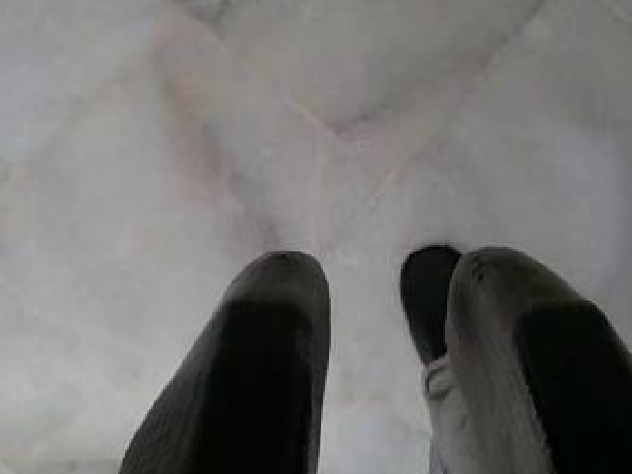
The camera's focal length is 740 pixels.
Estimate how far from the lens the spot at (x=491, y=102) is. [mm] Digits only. 654
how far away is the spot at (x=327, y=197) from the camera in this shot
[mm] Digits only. 679
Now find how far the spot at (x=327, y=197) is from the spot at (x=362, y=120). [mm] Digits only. 76
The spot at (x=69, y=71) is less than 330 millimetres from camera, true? No
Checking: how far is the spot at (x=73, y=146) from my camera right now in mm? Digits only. 717
